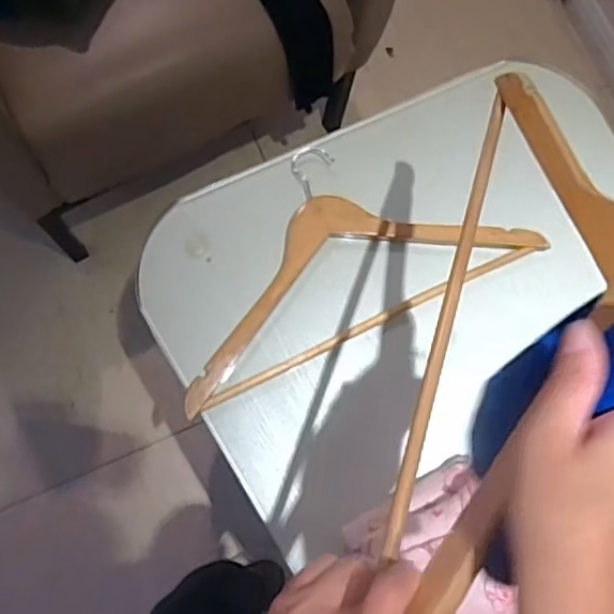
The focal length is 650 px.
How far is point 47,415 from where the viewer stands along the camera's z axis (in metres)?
1.25

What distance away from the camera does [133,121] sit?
990 millimetres

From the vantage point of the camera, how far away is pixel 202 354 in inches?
27.73

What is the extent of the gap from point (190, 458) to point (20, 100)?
707 mm

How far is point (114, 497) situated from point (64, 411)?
19.3cm

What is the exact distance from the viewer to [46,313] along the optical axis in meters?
1.29

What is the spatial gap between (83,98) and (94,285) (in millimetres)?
471

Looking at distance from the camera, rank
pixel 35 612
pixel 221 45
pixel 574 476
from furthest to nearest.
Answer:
pixel 35 612 → pixel 221 45 → pixel 574 476

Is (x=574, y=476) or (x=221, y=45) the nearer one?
(x=574, y=476)

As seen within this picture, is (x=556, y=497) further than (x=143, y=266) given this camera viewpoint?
No

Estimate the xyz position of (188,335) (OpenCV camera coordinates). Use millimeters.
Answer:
(-130, 31, 711)

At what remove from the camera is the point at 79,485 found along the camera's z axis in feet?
4.01

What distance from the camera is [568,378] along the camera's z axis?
279 millimetres

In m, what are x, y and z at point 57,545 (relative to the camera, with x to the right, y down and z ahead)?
(-0.462, 0.440, 1.195)

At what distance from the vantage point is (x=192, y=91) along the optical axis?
102.9 centimetres

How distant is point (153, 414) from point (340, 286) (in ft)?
2.16

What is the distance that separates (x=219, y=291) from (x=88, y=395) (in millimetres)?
650

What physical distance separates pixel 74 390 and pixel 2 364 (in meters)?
0.15

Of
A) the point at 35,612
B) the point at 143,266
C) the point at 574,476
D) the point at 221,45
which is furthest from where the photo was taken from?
the point at 35,612

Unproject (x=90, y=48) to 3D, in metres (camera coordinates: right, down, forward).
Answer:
(-0.302, -0.361, 0.902)

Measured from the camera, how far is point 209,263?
72.9 cm

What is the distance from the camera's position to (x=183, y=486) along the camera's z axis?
1239 millimetres

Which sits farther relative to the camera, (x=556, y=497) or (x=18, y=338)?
(x=18, y=338)
